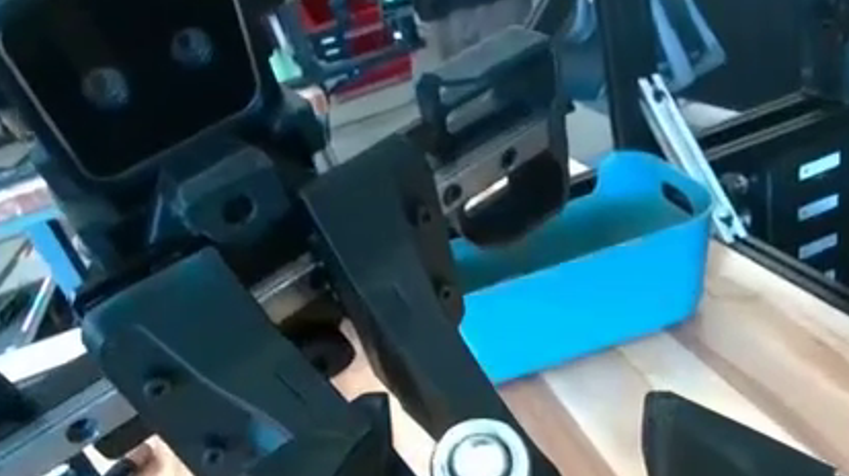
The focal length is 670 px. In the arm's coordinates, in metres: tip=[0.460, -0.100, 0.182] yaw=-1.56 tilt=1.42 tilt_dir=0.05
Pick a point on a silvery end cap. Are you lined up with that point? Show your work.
Silvery end cap: pixel (482, 462)
Going straight down, the gripper lands at: (527, 425)
Gap right in the picture ≈ -0.008 m
Gap up in the picture ≈ -0.007 m
Picture right, in the arm's axes = (cos(yaw), sin(yaw)) = (cos(-1.56), sin(-1.56)) = (0.011, -1.000)
Picture up, in the arm's axes = (-sin(yaw), cos(yaw)) = (1.000, 0.011)
Move = gap right × picture right + gap up × picture up = -0.008 × (0.011, -1.000) + (-0.007) × (1.000, 0.011) = (-0.007, 0.008) m
Goal = tip + move = (0.460, -0.100) + (-0.007, 0.008) = (0.453, -0.092) m
Length of the move = √((-0.007)² + 0.008²) = 0.011 m
Lined up (within 0.02 m)? 0.011 < 0.02, so yes
